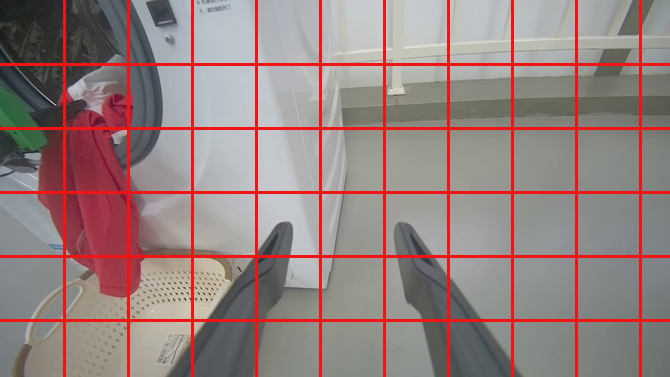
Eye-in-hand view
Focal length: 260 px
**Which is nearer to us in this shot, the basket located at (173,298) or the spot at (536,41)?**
the basket located at (173,298)

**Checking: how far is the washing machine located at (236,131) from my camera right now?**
263 mm

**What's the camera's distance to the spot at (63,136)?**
292 mm

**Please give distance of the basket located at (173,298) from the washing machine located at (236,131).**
394 mm

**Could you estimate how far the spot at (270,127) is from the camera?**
255 mm

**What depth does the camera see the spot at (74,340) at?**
372 mm

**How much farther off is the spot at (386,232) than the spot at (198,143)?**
244 mm

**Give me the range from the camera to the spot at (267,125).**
254 mm

